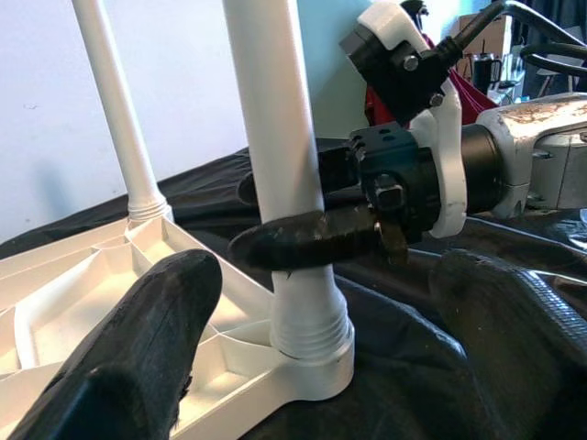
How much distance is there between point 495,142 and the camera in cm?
19.3

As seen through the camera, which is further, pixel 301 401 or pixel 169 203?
pixel 169 203

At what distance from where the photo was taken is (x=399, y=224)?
182 millimetres

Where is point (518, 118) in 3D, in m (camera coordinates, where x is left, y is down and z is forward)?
(-0.112, -0.052, 0.190)

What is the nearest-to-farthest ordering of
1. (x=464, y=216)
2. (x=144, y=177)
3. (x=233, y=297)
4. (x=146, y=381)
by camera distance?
(x=146, y=381) < (x=464, y=216) < (x=233, y=297) < (x=144, y=177)

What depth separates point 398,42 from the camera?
0.154 metres

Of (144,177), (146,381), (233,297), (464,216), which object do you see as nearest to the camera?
(146,381)

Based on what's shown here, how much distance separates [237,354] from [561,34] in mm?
240

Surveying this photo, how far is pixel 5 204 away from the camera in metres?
0.494

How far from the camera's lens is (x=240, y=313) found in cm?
27.1

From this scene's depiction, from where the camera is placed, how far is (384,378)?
0.217 metres

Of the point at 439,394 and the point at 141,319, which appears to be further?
the point at 439,394

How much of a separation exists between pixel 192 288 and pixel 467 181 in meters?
0.157

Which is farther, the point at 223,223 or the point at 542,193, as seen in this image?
the point at 223,223

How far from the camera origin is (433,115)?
0.173 metres

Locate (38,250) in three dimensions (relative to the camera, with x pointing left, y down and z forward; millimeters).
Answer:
(239, 27, 340)

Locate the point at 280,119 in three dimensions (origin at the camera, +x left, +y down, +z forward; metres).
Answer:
(0.009, -0.048, 0.177)

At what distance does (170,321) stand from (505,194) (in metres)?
0.188

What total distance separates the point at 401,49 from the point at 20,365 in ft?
0.981

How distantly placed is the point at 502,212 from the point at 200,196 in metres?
0.415

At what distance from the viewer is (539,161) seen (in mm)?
189

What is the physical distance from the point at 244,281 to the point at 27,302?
0.180 meters

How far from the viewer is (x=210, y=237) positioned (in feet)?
1.410
